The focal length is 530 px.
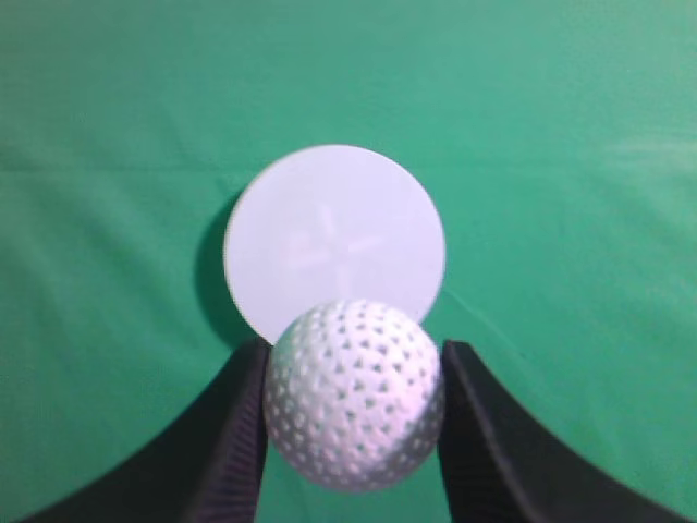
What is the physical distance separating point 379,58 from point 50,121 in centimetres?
20.0

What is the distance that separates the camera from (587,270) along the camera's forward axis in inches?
11.32

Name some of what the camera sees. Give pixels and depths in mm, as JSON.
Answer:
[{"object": "plate", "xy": [332, 234], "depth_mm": 295}, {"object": "ball", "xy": [353, 409], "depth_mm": 98}]

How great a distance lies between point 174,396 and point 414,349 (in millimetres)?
227

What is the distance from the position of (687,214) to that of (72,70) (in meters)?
0.36

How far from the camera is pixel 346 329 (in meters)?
0.10

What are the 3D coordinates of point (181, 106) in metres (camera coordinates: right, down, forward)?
(-0.099, -0.081, 0.320)

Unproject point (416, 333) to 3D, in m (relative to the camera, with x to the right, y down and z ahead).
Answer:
(0.014, 0.019, 0.110)

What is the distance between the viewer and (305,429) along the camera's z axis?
0.10 meters

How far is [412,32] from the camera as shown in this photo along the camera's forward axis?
0.32 meters

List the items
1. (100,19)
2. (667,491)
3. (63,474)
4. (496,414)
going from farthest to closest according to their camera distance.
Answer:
(100,19) > (63,474) > (667,491) > (496,414)

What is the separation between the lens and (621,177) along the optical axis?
293 millimetres

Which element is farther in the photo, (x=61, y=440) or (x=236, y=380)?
(x=61, y=440)

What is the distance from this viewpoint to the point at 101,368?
0.30 meters

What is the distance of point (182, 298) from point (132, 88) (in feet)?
0.43

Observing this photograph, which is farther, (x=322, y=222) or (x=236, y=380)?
(x=322, y=222)

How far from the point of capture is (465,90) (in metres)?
0.31

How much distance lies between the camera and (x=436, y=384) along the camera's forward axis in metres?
0.11
